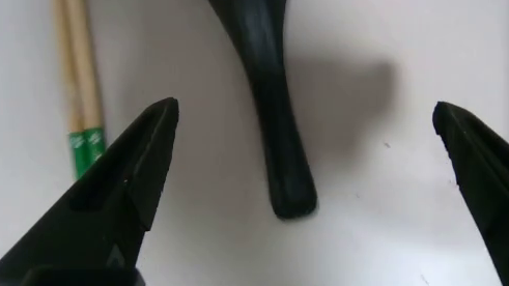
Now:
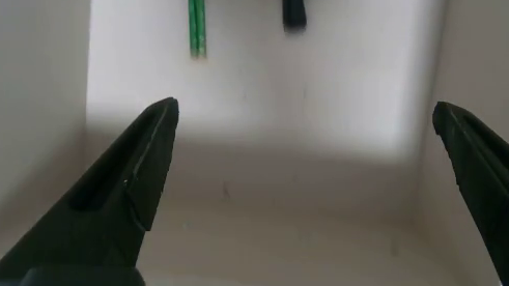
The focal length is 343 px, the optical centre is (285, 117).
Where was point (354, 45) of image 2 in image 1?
[405, 216]
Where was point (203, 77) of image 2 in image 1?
out of view
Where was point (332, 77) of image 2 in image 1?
[373, 280]
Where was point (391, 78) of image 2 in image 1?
[480, 266]
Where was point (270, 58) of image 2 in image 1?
[253, 263]
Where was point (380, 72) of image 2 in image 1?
[460, 257]
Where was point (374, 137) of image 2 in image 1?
out of view
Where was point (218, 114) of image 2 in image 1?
out of view
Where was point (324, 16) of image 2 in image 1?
[347, 172]
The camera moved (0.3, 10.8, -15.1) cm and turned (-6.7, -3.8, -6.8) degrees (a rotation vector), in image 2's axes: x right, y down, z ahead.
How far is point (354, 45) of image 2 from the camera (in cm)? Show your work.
Same point in image 1: (405, 216)
Lens distortion: small
With the camera's turn undone = (405, 216) rotated by (6.7, 3.8, 6.8) degrees = (417, 190)
Parallax in y = 190 - 45 = 145 px
Pixels from centre = 190 - 117 = 73 px
Depth = (focal length × move down - pixels from centre × move ahead) / parallax = (343 × 10.8 - 73 × (-15.1)) / 145 = (3704.4 - (-1102.3)) / 145 = 4806.7 / 145 = 33.1 cm
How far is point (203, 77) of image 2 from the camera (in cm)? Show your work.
Same point in image 1: out of view, so can't triangulate
Depth by eye ≈ 33.2 cm
